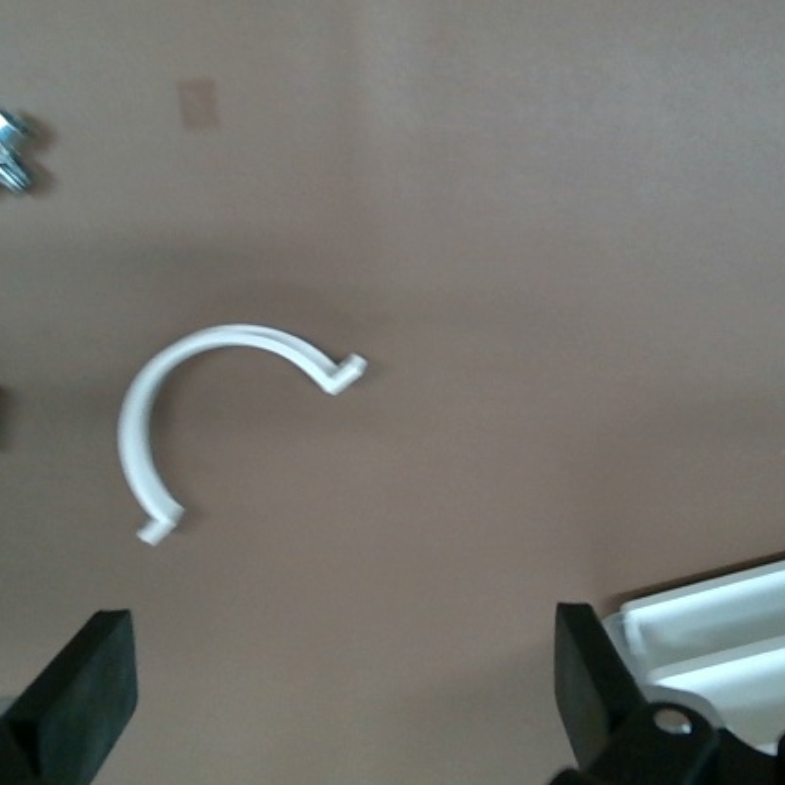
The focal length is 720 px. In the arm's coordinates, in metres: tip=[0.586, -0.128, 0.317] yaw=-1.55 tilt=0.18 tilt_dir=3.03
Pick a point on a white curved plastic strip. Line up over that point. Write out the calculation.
White curved plastic strip: pixel (333, 375)
Going straight down, the gripper lands at: (388, 316)
Gap right in the picture ≈ -0.037 m
Gap up in the picture ≈ -0.036 m
Picture right, in the arm's axes = (cos(yaw), sin(yaw)) = (cos(-1.55), sin(-1.55)) = (0.021, -1.000)
Picture up, in the arm's axes = (-sin(yaw), cos(yaw)) = (1.000, 0.021)
Move = gap right × picture right + gap up × picture up = -0.037 × (0.021, -1.000) + (-0.036) × (1.000, 0.021) = (-0.037, 0.036) m
Goal = tip + move = (0.586, -0.128) + (-0.037, 0.036) = (0.549, -0.092) m
Distance to move = √((-0.037)² + 0.036²) = 0.052 m
Lined up already (within 0.02 m)? 0.052 ≥ 0.02, so no
